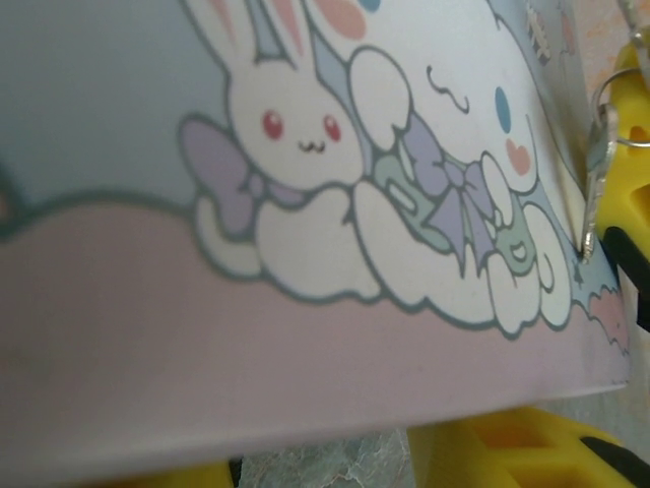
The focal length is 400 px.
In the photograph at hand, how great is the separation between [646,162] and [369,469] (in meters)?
0.115

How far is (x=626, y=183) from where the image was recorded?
8.1 centimetres

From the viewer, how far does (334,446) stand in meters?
0.123

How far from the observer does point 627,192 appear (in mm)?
82

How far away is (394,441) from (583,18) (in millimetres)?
657

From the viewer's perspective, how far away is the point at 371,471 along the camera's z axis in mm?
131

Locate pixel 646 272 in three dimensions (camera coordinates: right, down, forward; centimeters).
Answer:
(7.6, 0.7, 9.2)

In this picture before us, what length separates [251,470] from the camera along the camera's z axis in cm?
10.3

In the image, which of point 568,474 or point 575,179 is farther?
point 575,179

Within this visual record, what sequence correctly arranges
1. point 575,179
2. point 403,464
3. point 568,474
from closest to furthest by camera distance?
point 568,474, point 575,179, point 403,464

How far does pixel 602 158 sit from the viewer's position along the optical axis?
7.7 centimetres

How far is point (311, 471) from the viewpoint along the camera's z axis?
0.115 metres

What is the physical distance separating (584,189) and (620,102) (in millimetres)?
23

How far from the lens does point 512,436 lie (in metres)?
0.070

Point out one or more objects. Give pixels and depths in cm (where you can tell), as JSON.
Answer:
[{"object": "tin", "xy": [305, 305]}, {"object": "small silvery key", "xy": [597, 169], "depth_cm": 8.0}]

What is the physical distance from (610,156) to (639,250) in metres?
0.029

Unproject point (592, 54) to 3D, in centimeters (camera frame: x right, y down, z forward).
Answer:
(37.7, -26.3, 54.7)

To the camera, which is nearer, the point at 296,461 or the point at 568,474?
the point at 568,474
